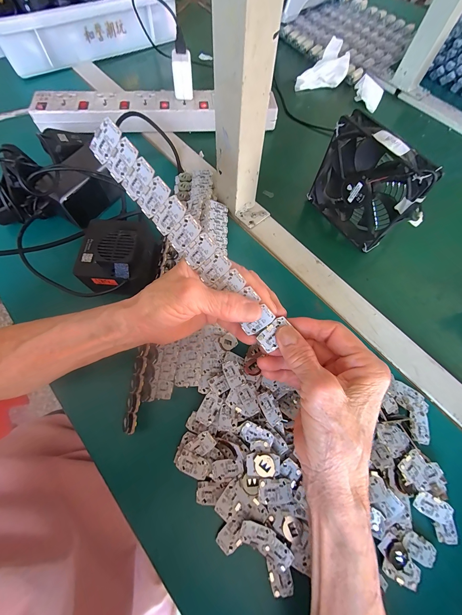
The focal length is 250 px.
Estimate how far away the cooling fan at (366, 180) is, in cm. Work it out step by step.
Edge pixels: (325, 153), (422, 221)
Real span ≈ 14.6 cm
Span in pixels = √((422 − 325)² + (221 − 153)²) = 118 px
Depth = focal length × real span ÷ span in pixels = 250 × 14.6 ÷ 118 = 30.9 cm
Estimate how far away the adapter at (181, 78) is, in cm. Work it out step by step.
Edge pixels: (186, 49), (189, 100)
Real span ≈ 8.0 cm
Span in pixels = √((189 − 186)² + (100 − 49)²) = 51 px
Depth = focal length × real span ÷ span in pixels = 250 × 8.0 ÷ 51 = 39.2 cm
